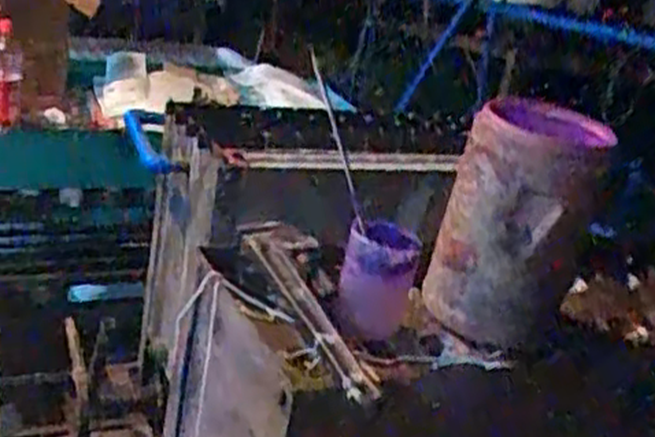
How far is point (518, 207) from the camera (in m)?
0.778
